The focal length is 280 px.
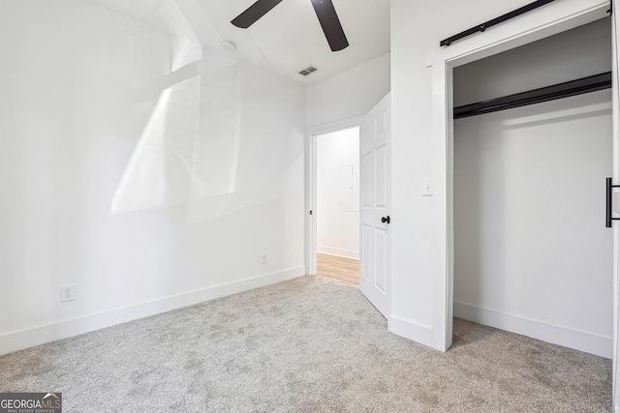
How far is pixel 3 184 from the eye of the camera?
6.35ft

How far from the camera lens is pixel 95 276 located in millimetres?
2309

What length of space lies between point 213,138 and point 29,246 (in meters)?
1.73

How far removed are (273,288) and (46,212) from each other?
2.19 meters

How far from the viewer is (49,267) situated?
211cm

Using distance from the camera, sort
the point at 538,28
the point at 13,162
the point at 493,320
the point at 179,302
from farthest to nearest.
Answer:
the point at 179,302, the point at 493,320, the point at 13,162, the point at 538,28

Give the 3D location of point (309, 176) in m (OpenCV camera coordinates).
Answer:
(-0.01, -0.42, 3.92)

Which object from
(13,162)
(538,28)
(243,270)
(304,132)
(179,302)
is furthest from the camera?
(304,132)

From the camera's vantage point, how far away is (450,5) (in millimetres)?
1942

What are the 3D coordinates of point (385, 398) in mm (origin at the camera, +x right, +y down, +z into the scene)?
(393, 1009, 1475)

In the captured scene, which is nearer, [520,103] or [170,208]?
[520,103]

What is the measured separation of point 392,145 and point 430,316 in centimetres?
132

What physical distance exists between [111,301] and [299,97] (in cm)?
316

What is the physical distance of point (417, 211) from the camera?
2.11 m

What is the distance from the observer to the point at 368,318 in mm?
2504

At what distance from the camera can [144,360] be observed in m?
1.85

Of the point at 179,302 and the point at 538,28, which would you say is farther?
the point at 179,302

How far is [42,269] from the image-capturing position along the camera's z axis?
2078 mm

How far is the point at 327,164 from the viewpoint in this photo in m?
5.57

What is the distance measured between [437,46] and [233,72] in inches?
85.0

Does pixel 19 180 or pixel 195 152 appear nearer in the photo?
pixel 19 180

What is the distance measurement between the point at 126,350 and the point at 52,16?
252 cm

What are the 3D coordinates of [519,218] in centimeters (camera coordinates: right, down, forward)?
(165, 9, 222)
